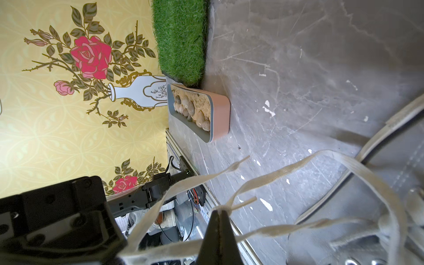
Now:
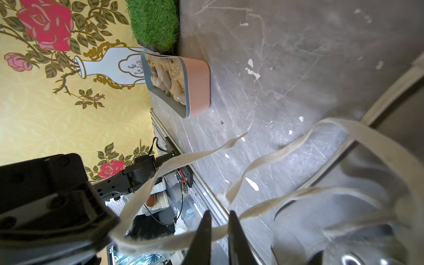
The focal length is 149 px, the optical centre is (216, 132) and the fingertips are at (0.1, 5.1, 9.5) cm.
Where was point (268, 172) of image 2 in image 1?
[281, 194]
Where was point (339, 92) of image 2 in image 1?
[338, 134]
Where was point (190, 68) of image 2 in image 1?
[216, 102]
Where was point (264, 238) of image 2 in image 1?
[277, 258]
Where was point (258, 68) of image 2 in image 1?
[274, 108]
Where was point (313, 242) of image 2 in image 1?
[322, 256]
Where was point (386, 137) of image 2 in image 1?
[372, 172]
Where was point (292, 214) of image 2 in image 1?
[304, 231]
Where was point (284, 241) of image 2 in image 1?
[298, 256]
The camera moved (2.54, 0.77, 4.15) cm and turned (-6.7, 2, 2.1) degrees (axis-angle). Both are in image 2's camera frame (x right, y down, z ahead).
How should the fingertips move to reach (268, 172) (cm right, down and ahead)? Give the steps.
Same point in image 1: (281, 194)
Lens distortion: small
Without the rotation = (281, 194) rotated by (6.7, -2, -2.1) degrees = (274, 172)
Parallax in x = 274 - 268 = 6 px, too small to triangulate
Depth by eye ≈ 19.7 cm
Right of the camera ≈ 6.8 cm
Down from the camera ≈ 4.9 cm
Offset = (right, down, depth) - fingertips = (6.8, 4.9, 19.7) - (0.1, 5.1, 9.5) = (6.7, -0.2, 10.2) cm
Between the fingers? no
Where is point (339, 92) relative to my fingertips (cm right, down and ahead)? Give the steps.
Same point in image 1: (338, 134)
Lens distortion: small, but non-square pixels can throw off triangulation
Depth by eye ≈ 11.5 cm
Right of the camera ≈ 9.5 cm
Down from the camera ≈ -2.9 cm
Offset = (right, down, depth) - fingertips = (9.5, -2.9, 11.5) - (0.1, 5.1, 9.5) = (9.4, -8.0, 2.0) cm
Between the fingers? no
